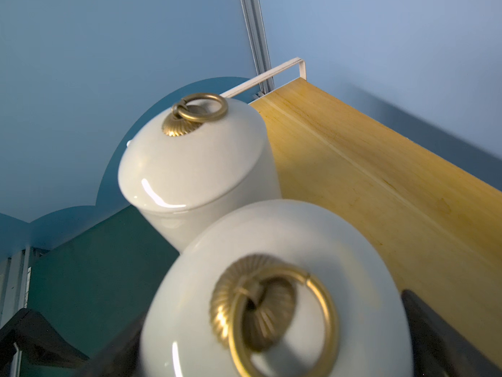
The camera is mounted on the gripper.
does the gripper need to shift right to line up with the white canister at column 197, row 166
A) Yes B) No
B) No
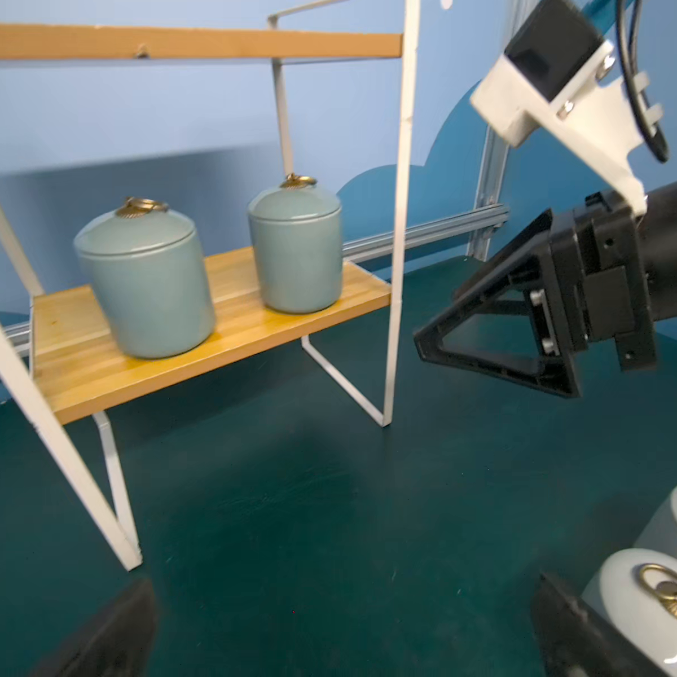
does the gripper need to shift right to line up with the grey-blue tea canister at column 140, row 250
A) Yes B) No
B) No
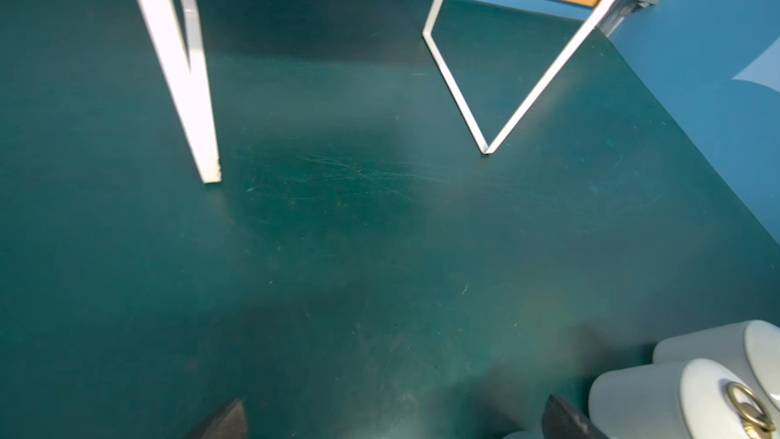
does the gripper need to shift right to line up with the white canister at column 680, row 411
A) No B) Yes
B) Yes
